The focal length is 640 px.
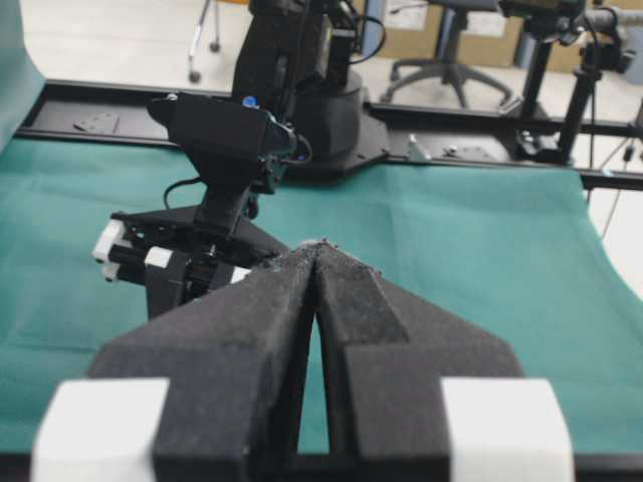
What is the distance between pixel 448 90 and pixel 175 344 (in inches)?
108.38

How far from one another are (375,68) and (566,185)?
2216 mm

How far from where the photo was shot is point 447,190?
0.723 m

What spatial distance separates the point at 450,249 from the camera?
63.0 cm

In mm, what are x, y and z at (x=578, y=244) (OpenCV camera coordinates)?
(275, 8, 654)

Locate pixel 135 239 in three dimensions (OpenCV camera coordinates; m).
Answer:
(-0.110, 0.002, 0.401)

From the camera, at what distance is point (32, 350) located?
0.482m

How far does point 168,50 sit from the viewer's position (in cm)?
292.9

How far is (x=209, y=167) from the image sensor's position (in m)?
0.374

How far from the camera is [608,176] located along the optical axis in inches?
31.08

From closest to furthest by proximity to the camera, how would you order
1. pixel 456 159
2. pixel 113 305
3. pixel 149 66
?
pixel 113 305
pixel 456 159
pixel 149 66

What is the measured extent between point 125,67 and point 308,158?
2.342m

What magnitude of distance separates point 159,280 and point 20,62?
1.758 feet

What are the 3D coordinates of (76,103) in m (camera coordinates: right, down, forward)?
(-0.306, -0.175, 0.838)

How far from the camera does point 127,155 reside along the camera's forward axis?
73.6cm

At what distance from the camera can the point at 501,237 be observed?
65.5cm

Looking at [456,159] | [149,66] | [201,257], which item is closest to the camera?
[201,257]

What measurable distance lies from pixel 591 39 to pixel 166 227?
0.623 meters

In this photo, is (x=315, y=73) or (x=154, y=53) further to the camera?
(x=154, y=53)

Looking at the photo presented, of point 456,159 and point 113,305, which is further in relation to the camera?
point 456,159

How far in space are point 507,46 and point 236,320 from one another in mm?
3161

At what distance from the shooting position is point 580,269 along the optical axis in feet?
2.032
